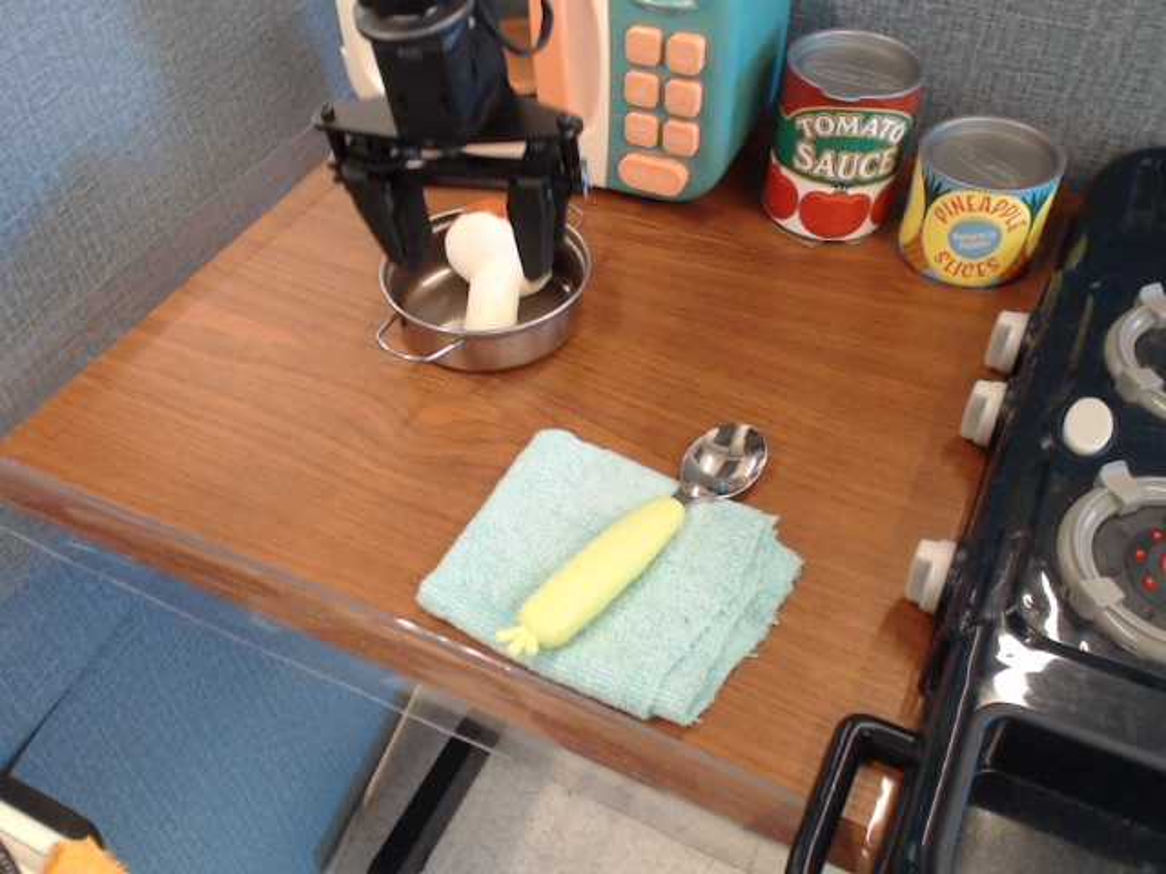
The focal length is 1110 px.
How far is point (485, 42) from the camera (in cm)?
38.9
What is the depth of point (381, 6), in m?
0.354
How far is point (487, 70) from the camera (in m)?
0.393
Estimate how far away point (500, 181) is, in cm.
40.5
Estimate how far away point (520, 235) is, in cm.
41.0
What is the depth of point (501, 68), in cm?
40.6
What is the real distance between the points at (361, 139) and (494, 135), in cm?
6.0
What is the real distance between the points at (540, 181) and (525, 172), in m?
0.008
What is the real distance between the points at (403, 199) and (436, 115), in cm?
5.9
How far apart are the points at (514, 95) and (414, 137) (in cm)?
4.0
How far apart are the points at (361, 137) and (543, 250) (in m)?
0.081
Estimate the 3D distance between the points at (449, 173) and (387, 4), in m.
0.070
